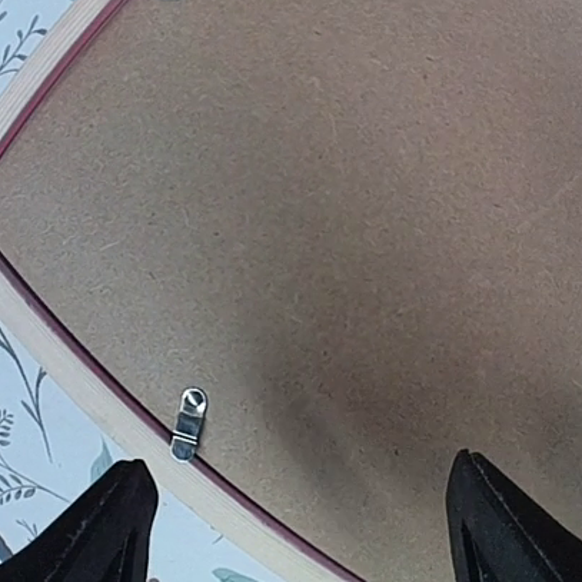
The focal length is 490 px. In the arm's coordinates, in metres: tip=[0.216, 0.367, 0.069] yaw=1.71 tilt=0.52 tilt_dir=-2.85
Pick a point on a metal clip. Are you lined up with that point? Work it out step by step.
Metal clip: at (195, 402)
Where the gripper would land: (311, 418)
Error right in the picture ≈ -0.036 m
Error up in the picture ≈ 0.005 m
Picture right, in the arm's axes = (cos(yaw), sin(yaw)) = (cos(1.71), sin(1.71)) = (-0.139, 0.990)
Picture up, in the arm's axes = (-sin(yaw), cos(yaw)) = (-0.990, -0.139)
Move = error right × picture right + error up × picture up = -0.036 × (-0.139, 0.990) + 0.005 × (-0.990, -0.139) = (0.000, -0.036) m
New position = tip + move = (0.216, 0.367) + (0.000, -0.036) = (0.216, 0.331) m
Distance to move = √(0.000² + (-0.036)²) = 0.036 m
Lined up (within 0.02 m)? 0.036 ≥ 0.02, so no
